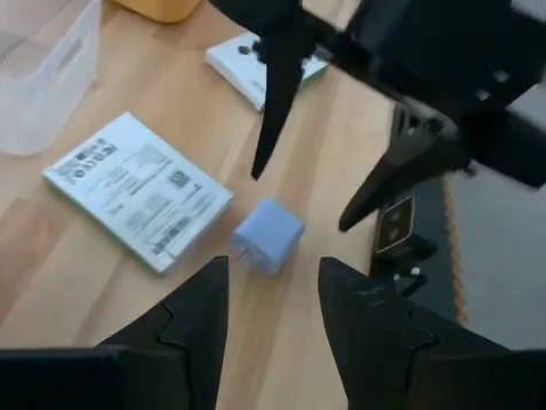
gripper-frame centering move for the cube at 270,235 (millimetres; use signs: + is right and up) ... [10, -56]
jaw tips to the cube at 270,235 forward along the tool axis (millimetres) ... 152
